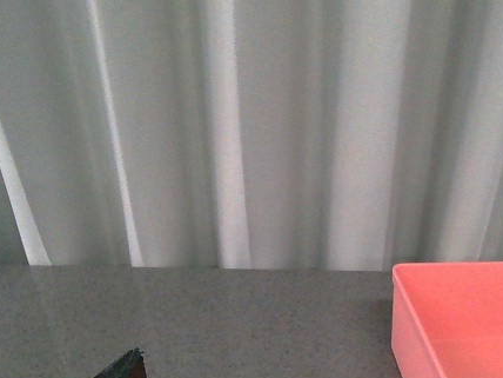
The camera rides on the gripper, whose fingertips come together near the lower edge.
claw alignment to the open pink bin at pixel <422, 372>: 4.2 inches to the right, 8.9 inches down.
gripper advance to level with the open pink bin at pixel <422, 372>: 9.3 inches.
